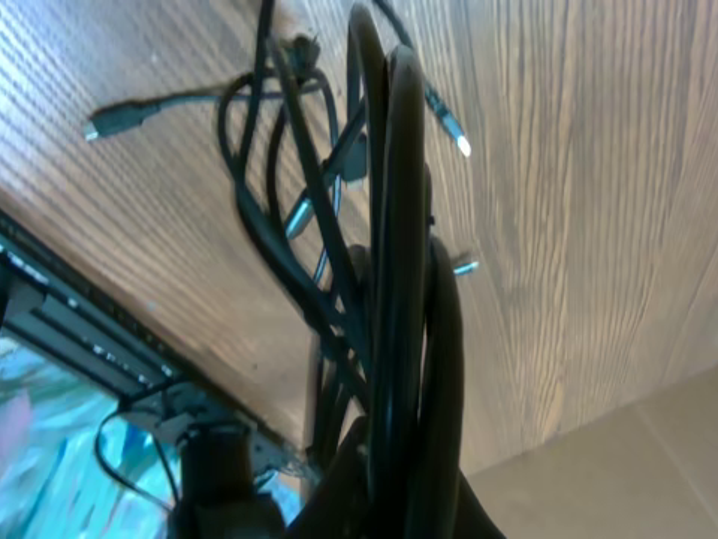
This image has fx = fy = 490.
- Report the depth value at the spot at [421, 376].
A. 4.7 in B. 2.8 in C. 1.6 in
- B. 2.8 in
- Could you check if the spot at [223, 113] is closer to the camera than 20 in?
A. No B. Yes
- B. Yes
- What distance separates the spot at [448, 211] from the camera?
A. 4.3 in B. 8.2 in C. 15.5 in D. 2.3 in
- C. 15.5 in
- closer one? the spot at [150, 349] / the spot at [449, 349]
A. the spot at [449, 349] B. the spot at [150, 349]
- A. the spot at [449, 349]
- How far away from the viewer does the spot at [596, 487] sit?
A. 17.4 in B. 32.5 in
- B. 32.5 in
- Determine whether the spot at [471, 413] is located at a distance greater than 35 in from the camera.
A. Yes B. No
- B. No
